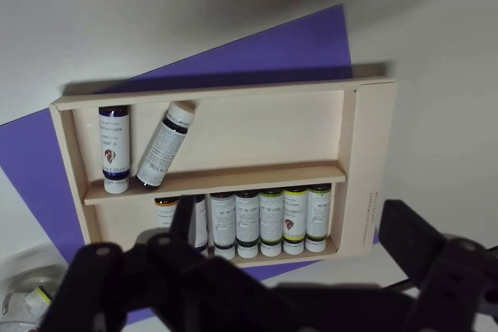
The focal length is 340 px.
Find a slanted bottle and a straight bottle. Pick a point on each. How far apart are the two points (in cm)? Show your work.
Slanted bottle: pixel (165, 145), depth: about 29.7 cm
Straight bottle: pixel (115, 140), depth: about 28.6 cm
Offset in the image plane: about 4.0 cm
Depth offset = 29.7 - 28.6 = 1.1 cm
Total distance = sqrt(offset in the image plane^2 + depth offset^2) = sqrt(4.0^2 + 1.1^2) = 4.1 cm
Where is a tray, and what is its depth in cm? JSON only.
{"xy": [366, 164], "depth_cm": 32.1}
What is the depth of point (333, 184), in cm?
34.9
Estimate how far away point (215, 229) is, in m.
0.344
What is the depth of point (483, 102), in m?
0.341
